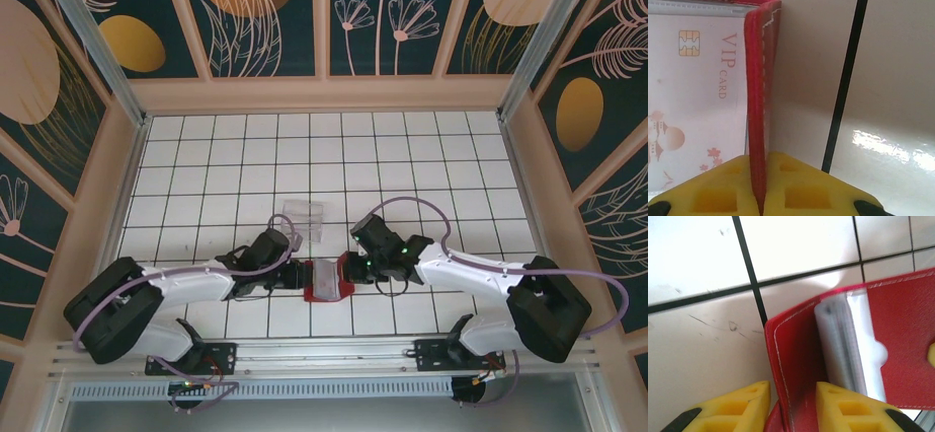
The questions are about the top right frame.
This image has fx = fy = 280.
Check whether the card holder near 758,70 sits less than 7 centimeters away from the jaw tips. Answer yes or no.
yes

